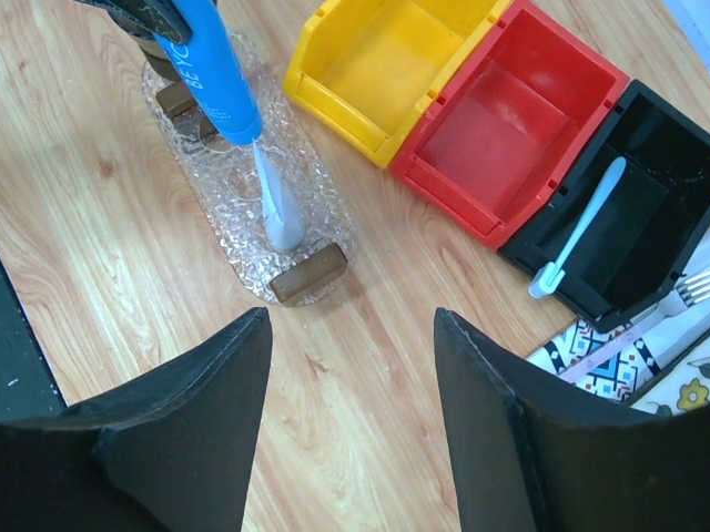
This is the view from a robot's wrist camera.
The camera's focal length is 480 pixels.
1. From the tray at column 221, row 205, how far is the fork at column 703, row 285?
About 46.3 centimeters
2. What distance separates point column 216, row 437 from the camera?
About 9.1 centimeters
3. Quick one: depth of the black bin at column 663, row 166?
About 45.1 centimeters
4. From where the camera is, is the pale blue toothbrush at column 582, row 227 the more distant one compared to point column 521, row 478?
Yes
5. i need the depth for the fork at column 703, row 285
About 45.4 centimeters
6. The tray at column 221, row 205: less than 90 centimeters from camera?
Yes
